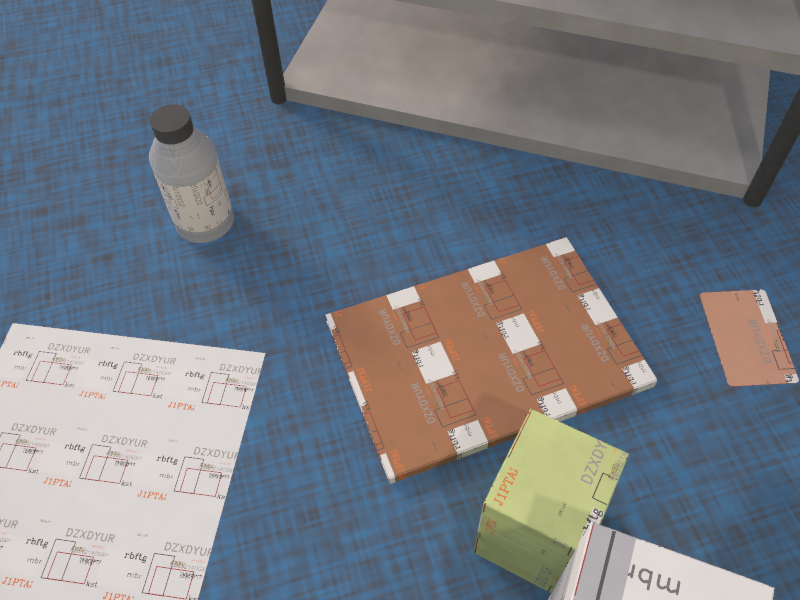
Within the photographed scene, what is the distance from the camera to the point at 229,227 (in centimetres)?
69.6

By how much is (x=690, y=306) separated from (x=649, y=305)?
0.108 ft

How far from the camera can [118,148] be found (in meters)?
0.76

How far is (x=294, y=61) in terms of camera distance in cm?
79.5

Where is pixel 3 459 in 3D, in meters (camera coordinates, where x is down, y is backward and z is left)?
(0.116, -0.579, 0.288)

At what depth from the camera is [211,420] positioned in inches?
23.39

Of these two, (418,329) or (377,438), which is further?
(418,329)

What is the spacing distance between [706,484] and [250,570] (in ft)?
1.05

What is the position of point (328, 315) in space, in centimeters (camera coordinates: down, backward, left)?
(1.2, -63.3, 5.7)

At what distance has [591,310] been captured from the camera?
2.071 feet

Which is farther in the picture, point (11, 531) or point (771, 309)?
point (771, 309)

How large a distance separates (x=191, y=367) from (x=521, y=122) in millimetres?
371

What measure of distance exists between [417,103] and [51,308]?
37.4 centimetres

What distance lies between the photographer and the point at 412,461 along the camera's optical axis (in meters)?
0.56

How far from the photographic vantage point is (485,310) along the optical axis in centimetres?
63.3

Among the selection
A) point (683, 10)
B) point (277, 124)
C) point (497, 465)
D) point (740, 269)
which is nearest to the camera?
point (497, 465)

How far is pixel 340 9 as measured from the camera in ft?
2.76
